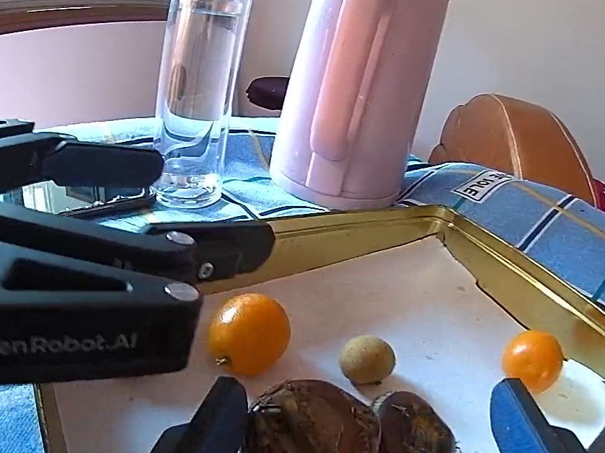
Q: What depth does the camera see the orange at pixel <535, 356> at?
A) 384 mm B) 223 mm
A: B
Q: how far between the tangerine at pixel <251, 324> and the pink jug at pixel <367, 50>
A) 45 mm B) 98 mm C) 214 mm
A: C
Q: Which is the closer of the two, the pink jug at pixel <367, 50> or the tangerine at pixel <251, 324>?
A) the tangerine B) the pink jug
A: A
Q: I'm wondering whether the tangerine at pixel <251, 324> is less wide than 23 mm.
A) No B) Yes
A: A
